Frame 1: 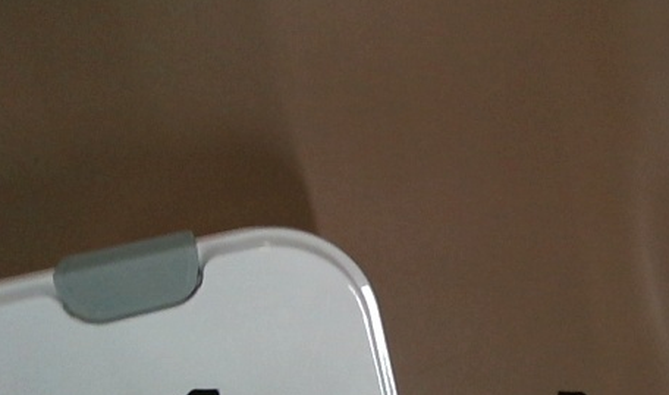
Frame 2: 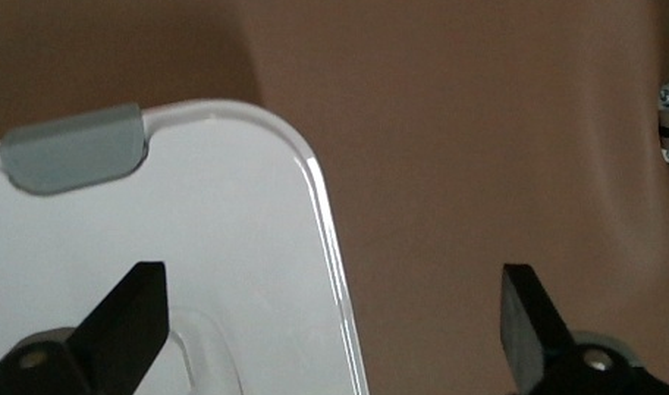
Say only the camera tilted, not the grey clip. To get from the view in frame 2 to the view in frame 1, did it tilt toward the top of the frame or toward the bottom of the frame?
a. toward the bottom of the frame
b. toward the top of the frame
b. toward the top of the frame

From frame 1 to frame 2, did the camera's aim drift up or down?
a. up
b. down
b. down

